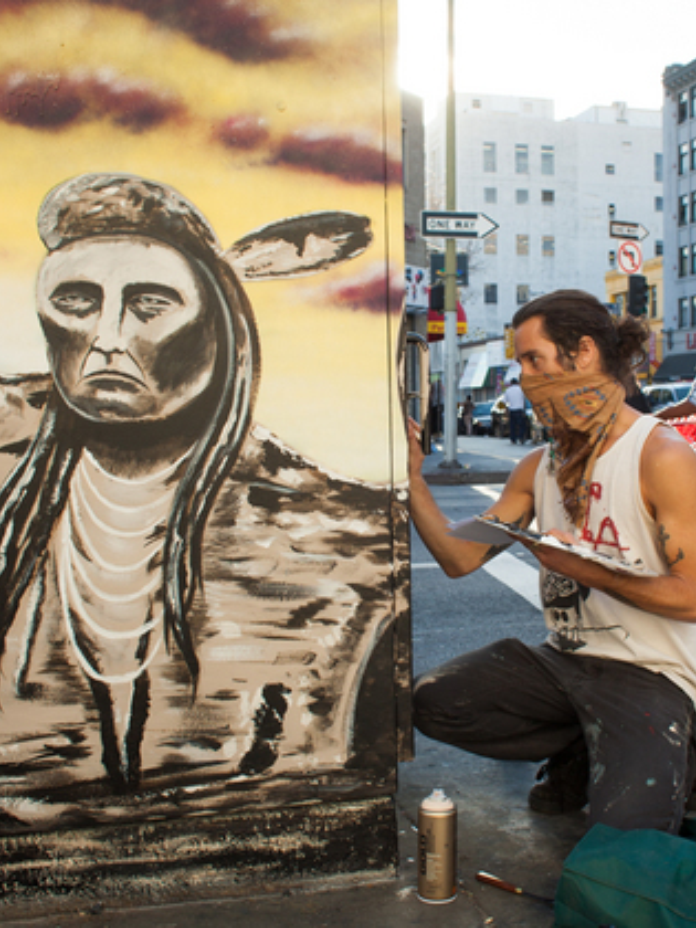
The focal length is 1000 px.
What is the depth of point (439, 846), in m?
2.281
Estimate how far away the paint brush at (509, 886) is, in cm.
233.0
